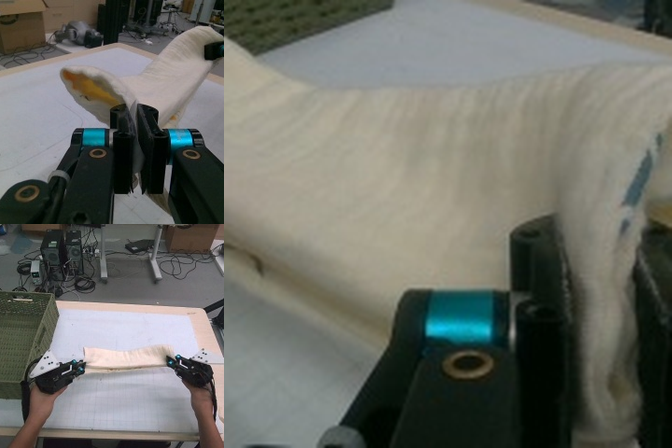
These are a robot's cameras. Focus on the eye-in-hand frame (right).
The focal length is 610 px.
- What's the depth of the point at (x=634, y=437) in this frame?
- The scene depth at the point at (x=634, y=437) is 0.082 m.
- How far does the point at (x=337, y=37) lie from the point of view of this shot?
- The point at (x=337, y=37) has a depth from the camera of 0.508 m.
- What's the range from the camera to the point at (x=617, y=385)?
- In this image, the depth of the point at (x=617, y=385) is roughly 0.083 m.
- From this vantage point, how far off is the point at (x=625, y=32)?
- In this image, the depth of the point at (x=625, y=32) is roughly 0.489 m.
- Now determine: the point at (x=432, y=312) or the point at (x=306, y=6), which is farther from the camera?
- Of the point at (x=432, y=312) and the point at (x=306, y=6), the more remote from the camera is the point at (x=306, y=6).
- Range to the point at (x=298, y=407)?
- From where the picture was taken, the point at (x=298, y=407) is about 0.217 m away.
